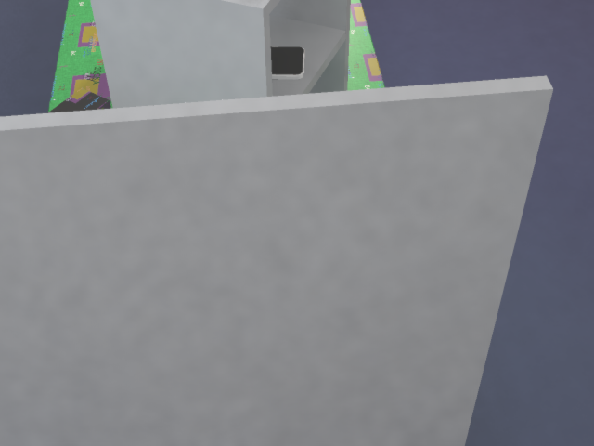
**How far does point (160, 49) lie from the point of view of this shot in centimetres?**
Roughly 107.4 cm from the viewpoint.

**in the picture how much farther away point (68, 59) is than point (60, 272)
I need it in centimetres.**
Around 75.9 cm, I think.

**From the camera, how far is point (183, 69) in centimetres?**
Estimated at 108.1 cm.

